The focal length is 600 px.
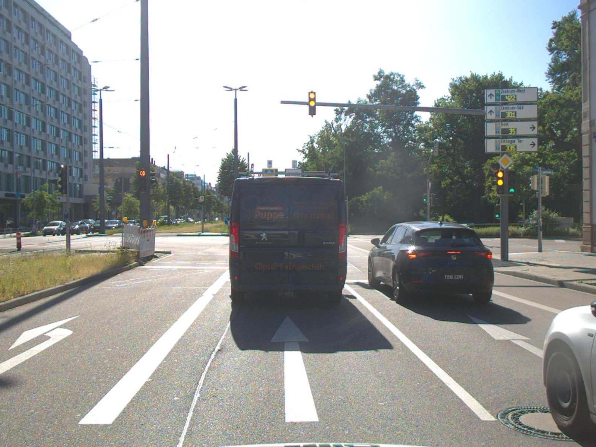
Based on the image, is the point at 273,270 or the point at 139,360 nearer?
the point at 139,360

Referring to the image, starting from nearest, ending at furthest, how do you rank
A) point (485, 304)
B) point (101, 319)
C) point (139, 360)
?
point (139, 360) < point (101, 319) < point (485, 304)

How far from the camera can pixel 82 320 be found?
8.87 m

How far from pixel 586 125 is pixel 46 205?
213 ft

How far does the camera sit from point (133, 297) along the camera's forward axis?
11517mm

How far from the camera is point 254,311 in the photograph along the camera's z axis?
9.81 metres

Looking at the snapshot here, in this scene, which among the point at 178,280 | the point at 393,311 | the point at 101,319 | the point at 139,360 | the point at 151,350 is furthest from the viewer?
the point at 178,280

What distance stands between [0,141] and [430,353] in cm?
8274

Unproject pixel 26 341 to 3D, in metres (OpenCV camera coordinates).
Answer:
(-3.36, 1.39, 7.47)

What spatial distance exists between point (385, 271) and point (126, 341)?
627cm

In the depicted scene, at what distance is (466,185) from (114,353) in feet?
242

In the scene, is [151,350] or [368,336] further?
[368,336]

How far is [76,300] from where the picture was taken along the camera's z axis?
11.0m

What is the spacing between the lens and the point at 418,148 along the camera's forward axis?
249ft

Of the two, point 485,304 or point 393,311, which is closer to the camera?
point 393,311

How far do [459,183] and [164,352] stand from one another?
2948 inches

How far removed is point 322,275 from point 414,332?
2.45 meters

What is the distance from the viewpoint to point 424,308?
403 inches

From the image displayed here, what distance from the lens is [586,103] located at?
930 inches

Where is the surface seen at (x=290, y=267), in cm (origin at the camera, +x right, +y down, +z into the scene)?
(-12, 70, 1017)

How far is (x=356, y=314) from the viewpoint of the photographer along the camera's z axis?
31.4 feet

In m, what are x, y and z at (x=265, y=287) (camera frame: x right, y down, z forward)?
(-0.55, 1.02, 10.12)

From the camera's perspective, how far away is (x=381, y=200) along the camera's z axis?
5756 centimetres
